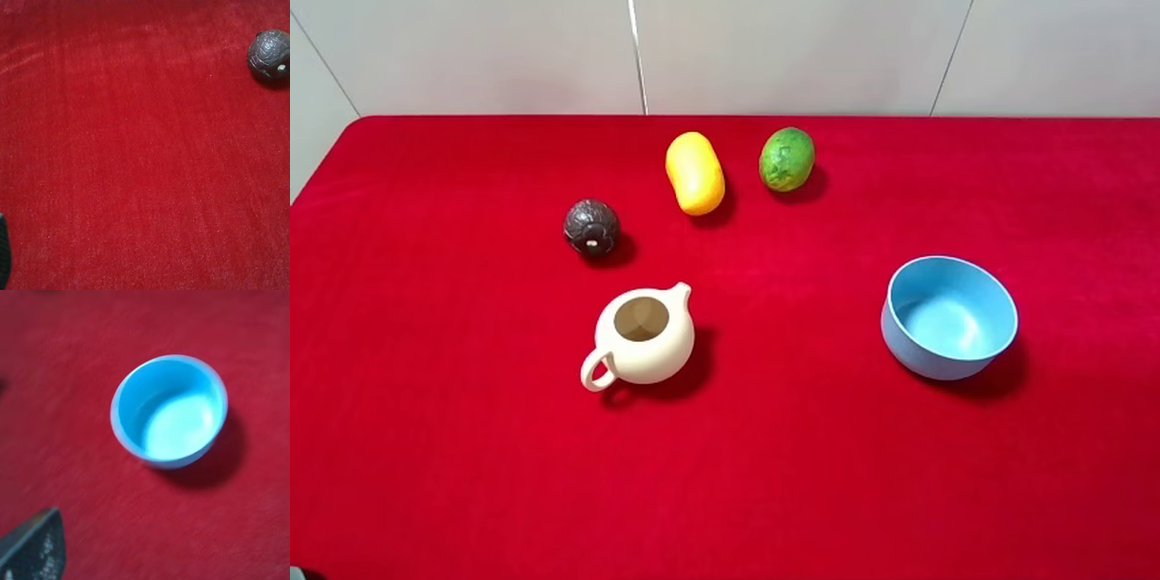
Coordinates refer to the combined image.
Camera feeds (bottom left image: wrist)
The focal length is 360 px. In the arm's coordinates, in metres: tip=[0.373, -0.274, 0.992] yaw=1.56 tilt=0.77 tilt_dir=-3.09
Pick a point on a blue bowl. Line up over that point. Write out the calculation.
Blue bowl: at (116, 414)
Where the gripper would land: (214, 564)
Offset right in the picture ≈ -0.096 m
Offset up in the picture ≈ 0.144 m
Picture right, in the arm's axes = (cos(yaw), sin(yaw)) = (cos(1.56), sin(1.56)) = (0.011, 1.000)
Picture up, in the arm's axes = (-sin(yaw), cos(yaw)) = (-1.000, 0.011)
Move = offset right × picture right + offset up × picture up = -0.096 × (0.011, 1.000) + 0.144 × (-1.000, 0.011) = (-0.145, -0.094) m
Target = tip + move = (0.373, -0.274) + (-0.145, -0.094) = (0.228, -0.368) m
Distance to move = √((-0.145)² + (-0.094)²) = 0.173 m
Lined up already (within 0.02 m)? 0.173 ≥ 0.02, so no
